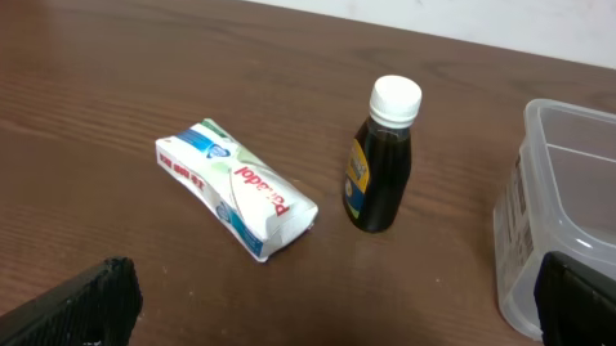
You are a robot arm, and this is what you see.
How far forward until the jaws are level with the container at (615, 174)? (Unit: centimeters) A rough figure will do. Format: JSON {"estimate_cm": 18}
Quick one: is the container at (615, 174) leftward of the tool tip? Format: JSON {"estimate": false}
